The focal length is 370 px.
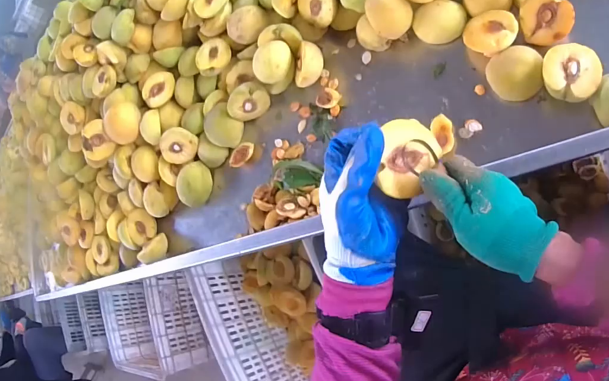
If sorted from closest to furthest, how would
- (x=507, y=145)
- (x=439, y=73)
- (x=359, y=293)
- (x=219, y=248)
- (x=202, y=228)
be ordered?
(x=359, y=293) < (x=507, y=145) < (x=439, y=73) < (x=219, y=248) < (x=202, y=228)

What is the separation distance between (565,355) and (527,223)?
130 millimetres

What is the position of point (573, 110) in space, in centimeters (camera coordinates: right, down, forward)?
(31.1, -9.7, 33.7)

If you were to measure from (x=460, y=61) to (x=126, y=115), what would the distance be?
0.566 meters

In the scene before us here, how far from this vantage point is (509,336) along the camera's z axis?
344 millimetres

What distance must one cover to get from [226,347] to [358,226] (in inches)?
25.20

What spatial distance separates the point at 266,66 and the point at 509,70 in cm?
32.8

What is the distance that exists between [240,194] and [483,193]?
42.6 centimetres

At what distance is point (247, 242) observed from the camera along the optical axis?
500 mm

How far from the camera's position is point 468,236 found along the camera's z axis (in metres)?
0.256

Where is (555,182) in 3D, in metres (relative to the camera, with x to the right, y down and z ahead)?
(0.422, -0.012, 0.513)

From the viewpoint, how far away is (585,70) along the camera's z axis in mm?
297

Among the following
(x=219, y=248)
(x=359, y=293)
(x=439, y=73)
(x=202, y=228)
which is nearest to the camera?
(x=359, y=293)

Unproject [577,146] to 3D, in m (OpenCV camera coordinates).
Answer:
(0.265, -0.044, 0.284)

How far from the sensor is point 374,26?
1.424 ft

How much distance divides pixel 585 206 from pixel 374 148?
42.0cm

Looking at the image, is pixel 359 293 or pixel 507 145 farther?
pixel 507 145

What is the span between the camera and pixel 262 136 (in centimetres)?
59.3

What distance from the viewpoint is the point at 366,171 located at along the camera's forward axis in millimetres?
272

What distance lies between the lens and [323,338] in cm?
31.2

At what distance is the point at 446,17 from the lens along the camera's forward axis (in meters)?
0.403

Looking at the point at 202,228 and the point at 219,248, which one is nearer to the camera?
the point at 219,248
